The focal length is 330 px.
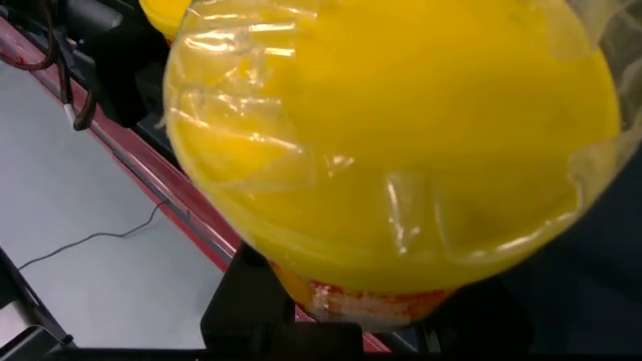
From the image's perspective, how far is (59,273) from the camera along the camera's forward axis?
4.309ft

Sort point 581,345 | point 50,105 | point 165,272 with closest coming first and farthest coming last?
point 581,345, point 165,272, point 50,105

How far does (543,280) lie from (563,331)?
0.035m

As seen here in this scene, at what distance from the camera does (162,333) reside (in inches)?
45.80

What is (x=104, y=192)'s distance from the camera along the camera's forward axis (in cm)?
146.8

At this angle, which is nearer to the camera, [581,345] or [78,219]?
[581,345]

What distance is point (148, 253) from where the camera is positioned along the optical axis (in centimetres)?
131.4

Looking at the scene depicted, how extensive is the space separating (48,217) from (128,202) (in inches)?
13.75

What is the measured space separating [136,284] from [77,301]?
229mm

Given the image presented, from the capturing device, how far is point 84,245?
137.0 cm

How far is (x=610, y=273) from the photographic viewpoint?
244 millimetres

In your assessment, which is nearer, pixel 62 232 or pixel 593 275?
pixel 593 275

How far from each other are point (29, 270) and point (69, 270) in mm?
170

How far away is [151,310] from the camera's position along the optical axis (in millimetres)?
1206

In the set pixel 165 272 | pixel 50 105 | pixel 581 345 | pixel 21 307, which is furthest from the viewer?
pixel 50 105

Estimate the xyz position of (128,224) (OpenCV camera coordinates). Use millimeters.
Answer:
(-801, 180, 1383)

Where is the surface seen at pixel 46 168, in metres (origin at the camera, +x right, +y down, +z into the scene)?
(-1.281, -0.060, 1.542)

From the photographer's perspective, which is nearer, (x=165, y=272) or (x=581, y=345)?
(x=581, y=345)

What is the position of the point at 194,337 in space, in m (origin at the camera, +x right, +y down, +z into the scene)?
(-0.432, 0.541, 1.138)

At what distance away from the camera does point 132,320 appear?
3.935ft

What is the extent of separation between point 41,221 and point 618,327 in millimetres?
1838

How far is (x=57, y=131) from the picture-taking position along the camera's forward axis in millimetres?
1644

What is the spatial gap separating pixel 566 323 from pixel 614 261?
6.4 centimetres
